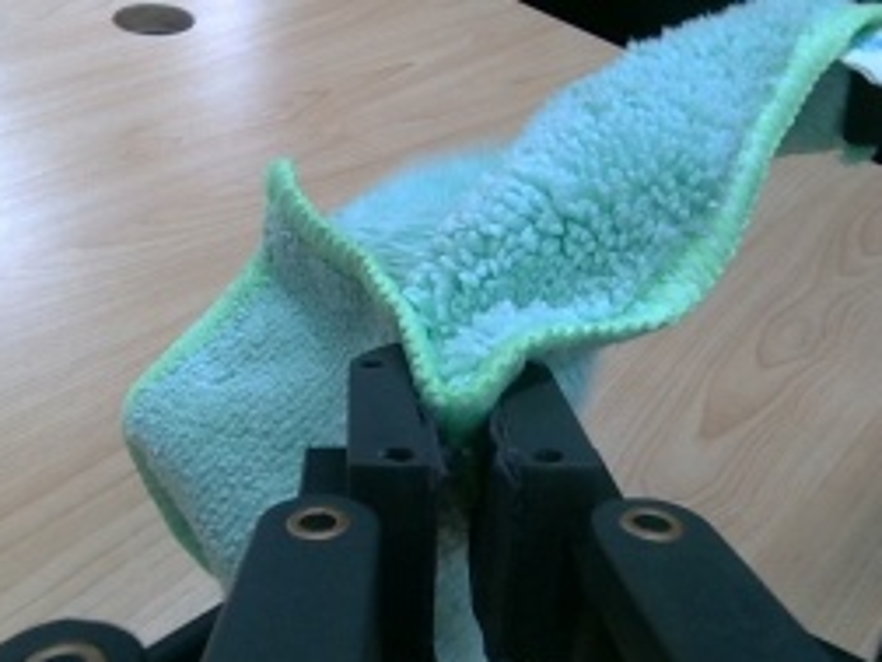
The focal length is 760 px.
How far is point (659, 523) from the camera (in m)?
0.074
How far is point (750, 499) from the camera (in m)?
0.261
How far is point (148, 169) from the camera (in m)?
0.356
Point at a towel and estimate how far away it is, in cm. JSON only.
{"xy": [547, 239], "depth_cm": 11.0}
